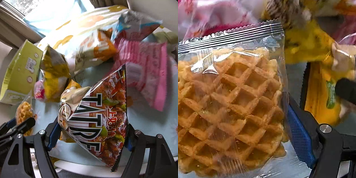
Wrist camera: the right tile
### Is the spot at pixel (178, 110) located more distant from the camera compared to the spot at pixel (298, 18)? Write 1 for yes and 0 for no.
0

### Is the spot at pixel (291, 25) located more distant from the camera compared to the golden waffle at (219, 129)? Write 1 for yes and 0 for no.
1

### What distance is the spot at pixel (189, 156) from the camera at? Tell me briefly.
85 millimetres or so.

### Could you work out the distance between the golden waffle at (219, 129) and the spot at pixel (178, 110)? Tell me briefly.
Estimated: 23 millimetres.

